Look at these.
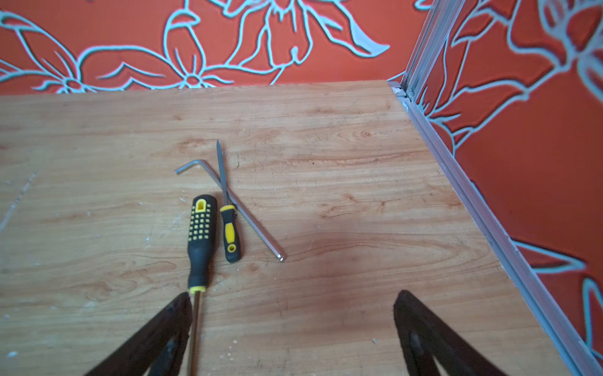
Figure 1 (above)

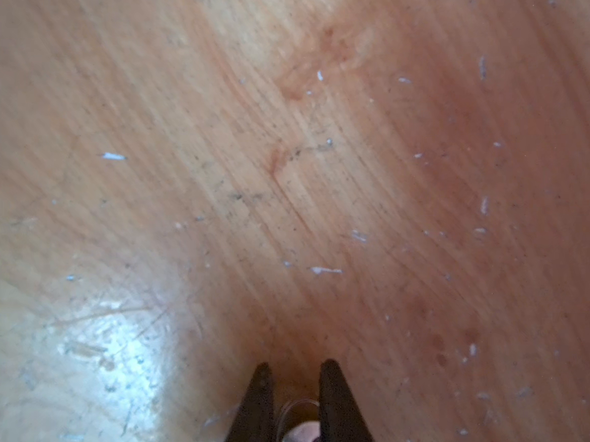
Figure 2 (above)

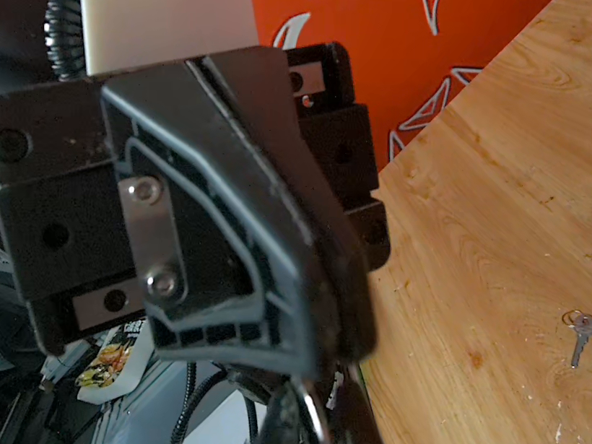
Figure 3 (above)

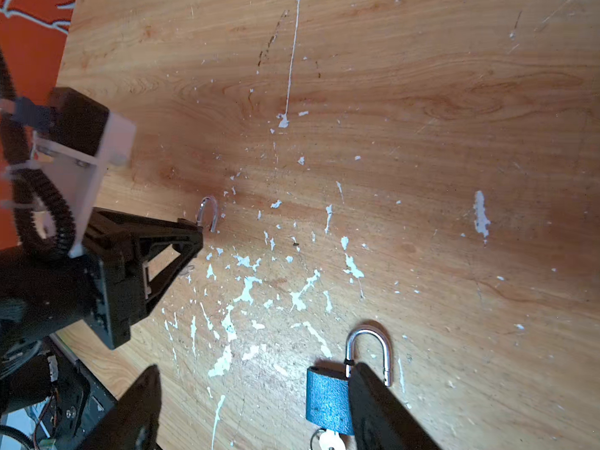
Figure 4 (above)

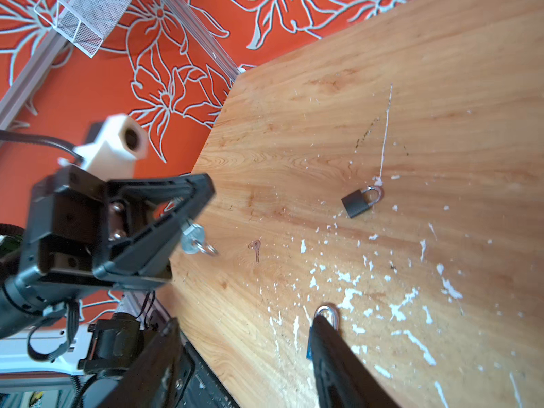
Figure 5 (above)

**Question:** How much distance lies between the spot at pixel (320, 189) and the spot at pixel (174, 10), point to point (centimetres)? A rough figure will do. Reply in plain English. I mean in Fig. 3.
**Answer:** They're about 7 centimeters apart.

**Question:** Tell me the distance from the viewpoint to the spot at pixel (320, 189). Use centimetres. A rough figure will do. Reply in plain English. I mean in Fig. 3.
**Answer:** I'd estimate 7 centimeters.

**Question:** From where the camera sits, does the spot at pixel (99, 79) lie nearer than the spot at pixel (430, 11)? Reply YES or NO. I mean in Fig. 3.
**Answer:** YES

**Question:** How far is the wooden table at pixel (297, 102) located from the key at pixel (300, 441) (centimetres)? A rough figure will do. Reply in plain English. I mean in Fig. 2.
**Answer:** Somewhere around 9 centimeters.

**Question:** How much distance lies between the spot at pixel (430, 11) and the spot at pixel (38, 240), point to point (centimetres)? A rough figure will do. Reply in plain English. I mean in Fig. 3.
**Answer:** ~69 centimeters

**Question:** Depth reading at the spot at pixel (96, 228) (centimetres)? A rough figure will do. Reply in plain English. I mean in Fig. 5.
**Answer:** Around 14 centimeters.

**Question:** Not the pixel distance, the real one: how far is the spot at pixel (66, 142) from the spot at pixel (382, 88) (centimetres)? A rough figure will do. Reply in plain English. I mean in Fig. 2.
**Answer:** I get 9 centimeters.

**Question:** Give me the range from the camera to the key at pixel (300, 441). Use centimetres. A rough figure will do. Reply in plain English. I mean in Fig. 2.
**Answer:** 11 centimeters or so.

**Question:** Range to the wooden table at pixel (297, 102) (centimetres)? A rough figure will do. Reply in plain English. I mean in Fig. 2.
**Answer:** The camera is 10 centimeters from the wooden table at pixel (297, 102).

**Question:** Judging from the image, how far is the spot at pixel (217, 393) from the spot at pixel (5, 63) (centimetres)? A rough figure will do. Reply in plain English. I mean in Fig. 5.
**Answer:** It comes to 75 centimeters.

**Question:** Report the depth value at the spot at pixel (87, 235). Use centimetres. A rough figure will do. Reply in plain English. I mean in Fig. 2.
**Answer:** Close to 9 centimeters.

